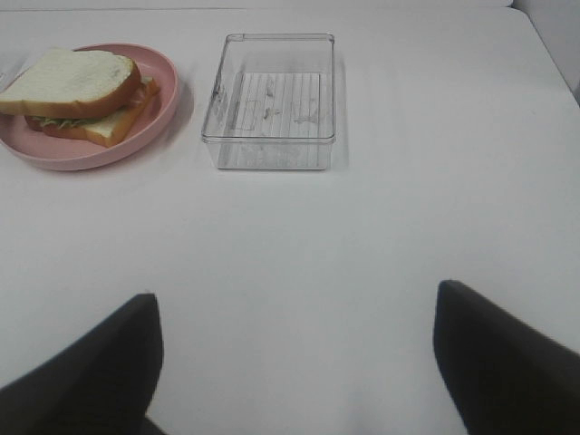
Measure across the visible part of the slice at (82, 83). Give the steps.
True size ≈ 12.6 cm
Edges: (16, 80), (136, 87)
Size in pixels = √((136 - 16)² + (87 - 80)²) = 120 px
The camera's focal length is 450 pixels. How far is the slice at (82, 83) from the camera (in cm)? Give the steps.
Depth = focal length × true size / size in pixels = 450 × 12.6 / 120 = 47.2 cm
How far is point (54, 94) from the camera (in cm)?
47.7
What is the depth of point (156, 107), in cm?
53.8
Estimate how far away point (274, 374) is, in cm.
34.1
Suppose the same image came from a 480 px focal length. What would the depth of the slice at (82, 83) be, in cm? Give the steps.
Depth = focal length × true size / size in pixels = 480 × 12.6 / 120 = 50.4 cm
